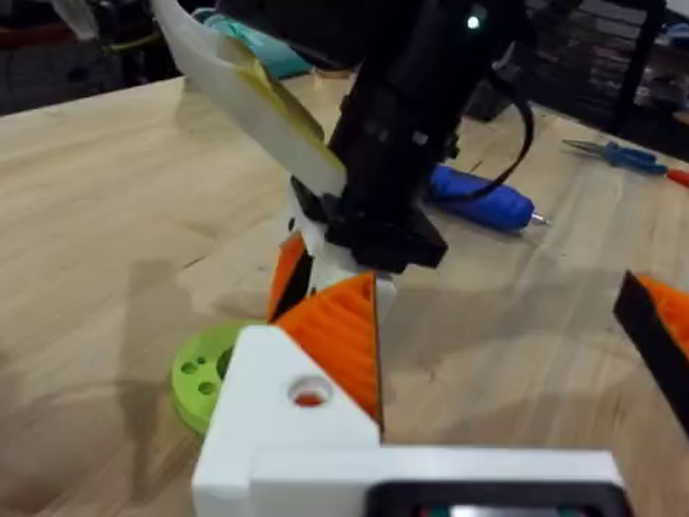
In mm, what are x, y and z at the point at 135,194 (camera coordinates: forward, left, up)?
(502, 194, 59)

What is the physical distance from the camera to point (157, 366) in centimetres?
34.3

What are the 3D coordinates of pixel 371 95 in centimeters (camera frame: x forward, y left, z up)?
(24.0, -1.2, 7.5)

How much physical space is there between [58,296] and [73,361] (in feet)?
0.216

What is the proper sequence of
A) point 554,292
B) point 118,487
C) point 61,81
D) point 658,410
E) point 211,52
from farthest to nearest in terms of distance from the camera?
point 61,81
point 554,292
point 658,410
point 118,487
point 211,52

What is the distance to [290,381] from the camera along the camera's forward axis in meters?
0.109

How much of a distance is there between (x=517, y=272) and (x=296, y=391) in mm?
424

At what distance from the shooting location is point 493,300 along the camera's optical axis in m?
0.452

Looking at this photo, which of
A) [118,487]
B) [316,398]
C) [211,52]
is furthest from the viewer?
[118,487]

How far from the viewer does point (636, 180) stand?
0.735 m

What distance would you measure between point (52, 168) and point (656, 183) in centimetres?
76.6

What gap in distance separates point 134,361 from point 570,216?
0.496 metres

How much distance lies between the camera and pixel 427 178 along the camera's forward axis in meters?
0.257

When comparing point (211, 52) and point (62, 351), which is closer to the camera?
point (211, 52)

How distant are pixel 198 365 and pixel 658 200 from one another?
650mm

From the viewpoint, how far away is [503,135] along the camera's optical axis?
2.595 ft

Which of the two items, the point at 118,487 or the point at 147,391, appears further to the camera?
the point at 147,391

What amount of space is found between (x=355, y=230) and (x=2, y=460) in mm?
220

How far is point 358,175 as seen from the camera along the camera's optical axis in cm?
24.9

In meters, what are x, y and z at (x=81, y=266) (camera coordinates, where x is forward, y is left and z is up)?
(0.411, 0.199, -0.006)

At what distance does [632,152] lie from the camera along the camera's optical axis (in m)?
0.779

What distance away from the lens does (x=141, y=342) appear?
0.358 meters

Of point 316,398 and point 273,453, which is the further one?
point 316,398
